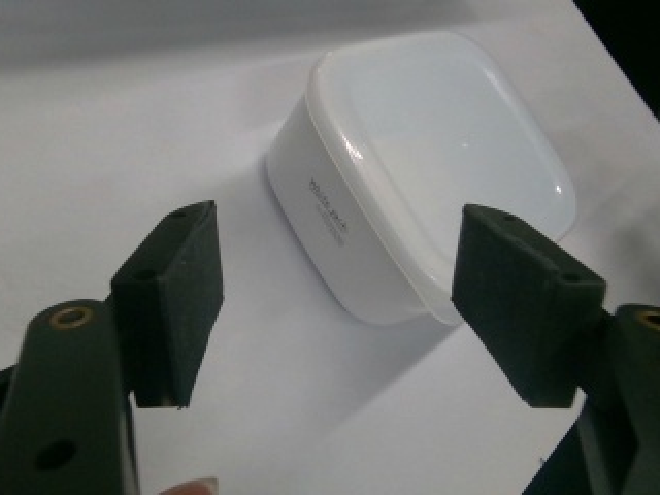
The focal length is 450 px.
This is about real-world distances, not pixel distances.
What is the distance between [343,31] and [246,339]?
20.6 cm

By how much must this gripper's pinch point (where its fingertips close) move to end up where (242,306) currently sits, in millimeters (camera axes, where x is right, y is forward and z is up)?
(-36, 77, -29)

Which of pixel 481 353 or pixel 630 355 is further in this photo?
pixel 481 353

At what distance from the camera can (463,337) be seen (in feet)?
0.78

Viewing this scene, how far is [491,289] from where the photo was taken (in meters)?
0.10

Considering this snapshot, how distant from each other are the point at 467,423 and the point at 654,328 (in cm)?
16.5

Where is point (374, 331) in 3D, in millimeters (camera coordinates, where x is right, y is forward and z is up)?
(21, 213, -40)

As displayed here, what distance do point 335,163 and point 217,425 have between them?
0.349 feet

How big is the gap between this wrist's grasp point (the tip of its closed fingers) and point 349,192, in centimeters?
6.4

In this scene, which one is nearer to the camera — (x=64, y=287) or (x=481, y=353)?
(x=64, y=287)

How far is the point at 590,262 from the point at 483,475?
0.19m

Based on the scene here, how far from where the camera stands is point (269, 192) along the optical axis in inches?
8.38

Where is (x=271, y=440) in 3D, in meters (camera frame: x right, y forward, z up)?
(-0.023, 0.171, -0.074)

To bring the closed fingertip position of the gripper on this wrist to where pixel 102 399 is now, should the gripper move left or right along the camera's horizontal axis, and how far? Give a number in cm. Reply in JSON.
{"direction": "left", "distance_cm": 2.8}

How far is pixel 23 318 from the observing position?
0.14 meters

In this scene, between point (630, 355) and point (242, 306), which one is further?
point (242, 306)

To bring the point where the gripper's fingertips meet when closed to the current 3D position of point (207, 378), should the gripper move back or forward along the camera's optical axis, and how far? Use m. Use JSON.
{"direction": "forward", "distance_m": 0.059}

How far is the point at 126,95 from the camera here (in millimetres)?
193

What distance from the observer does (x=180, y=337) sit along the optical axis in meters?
0.07

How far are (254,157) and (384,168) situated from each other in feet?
0.26

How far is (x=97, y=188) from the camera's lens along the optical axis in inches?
6.78

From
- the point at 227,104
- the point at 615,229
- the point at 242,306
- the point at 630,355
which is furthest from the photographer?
the point at 615,229

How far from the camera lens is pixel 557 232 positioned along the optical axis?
0.20 meters

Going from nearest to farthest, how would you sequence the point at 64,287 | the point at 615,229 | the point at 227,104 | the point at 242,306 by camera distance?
the point at 64,287 < the point at 242,306 < the point at 227,104 < the point at 615,229

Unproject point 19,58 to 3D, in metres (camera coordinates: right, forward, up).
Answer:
(-0.126, 0.175, 0.077)

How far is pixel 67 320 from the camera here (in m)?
0.07

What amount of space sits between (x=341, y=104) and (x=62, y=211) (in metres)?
0.11
